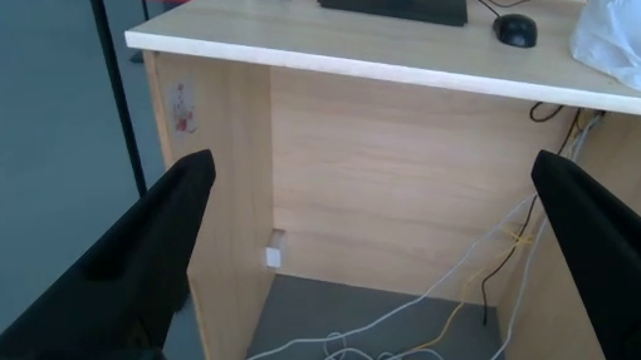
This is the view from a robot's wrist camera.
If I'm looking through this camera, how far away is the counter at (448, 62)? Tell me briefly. 0.47 m.
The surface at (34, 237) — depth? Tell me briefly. 1.51 m from the camera.
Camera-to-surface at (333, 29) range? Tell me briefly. Looks like 0.54 m.
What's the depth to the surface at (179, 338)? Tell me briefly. Depth: 1.19 m.
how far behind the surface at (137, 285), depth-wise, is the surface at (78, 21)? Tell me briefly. by 2.66 m
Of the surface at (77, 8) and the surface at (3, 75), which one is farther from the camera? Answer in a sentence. The surface at (77, 8) is the more distant one.
